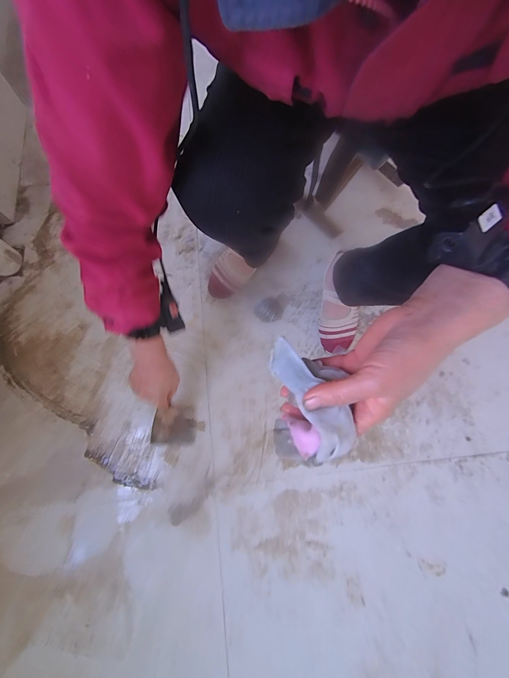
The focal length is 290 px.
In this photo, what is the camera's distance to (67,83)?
0.647 ft

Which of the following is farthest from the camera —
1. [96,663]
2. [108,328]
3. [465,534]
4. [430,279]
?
[465,534]

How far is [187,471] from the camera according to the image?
1.897 feet

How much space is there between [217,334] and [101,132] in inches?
18.25

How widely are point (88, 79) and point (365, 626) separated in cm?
80.6

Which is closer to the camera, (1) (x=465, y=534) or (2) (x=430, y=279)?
(2) (x=430, y=279)

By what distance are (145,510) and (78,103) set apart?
0.619 meters

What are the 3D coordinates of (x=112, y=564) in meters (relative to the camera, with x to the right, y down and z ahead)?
(-0.266, 0.422, 0.538)

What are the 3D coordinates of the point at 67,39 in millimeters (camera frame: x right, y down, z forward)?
(-111, -177, 170)

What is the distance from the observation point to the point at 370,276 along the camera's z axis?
490mm

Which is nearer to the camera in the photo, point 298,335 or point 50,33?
point 50,33

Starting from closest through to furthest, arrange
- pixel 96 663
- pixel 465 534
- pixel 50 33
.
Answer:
pixel 50 33 < pixel 96 663 < pixel 465 534

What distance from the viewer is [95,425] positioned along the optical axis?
598 millimetres

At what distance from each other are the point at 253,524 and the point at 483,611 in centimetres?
42.8

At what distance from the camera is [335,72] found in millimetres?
185

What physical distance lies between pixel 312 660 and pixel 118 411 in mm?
565

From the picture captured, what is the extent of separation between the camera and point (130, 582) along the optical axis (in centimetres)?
52.6

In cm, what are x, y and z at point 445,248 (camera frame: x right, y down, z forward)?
(13.5, -6.4, 20.4)

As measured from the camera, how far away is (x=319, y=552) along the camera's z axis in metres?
0.542

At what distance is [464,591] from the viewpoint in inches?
20.37

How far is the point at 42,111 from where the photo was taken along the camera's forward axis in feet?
0.718

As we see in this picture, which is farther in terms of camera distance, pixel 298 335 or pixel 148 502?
pixel 298 335

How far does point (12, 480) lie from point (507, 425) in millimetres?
1025
